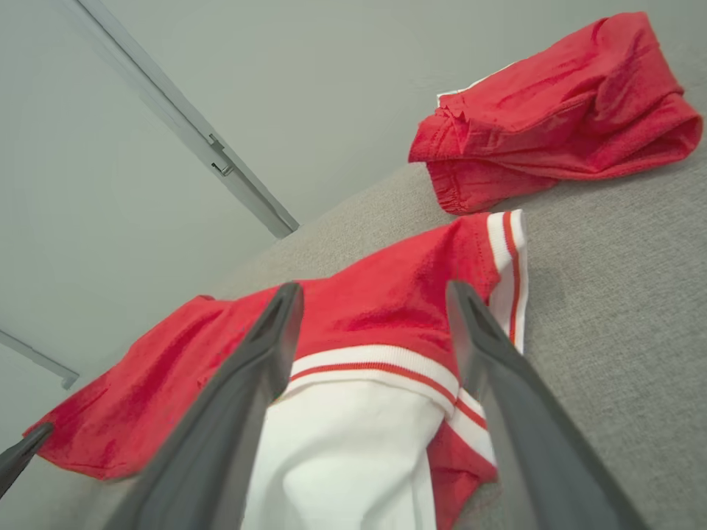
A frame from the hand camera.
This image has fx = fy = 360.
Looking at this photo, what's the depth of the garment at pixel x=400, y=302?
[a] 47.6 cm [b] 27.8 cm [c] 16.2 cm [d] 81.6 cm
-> [c] 16.2 cm
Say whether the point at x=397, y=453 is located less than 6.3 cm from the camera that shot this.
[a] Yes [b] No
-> [b] No
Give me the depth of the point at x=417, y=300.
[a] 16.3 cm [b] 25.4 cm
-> [a] 16.3 cm
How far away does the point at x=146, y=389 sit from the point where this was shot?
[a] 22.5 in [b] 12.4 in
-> [b] 12.4 in
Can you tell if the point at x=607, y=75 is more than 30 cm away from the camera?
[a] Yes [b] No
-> [b] No
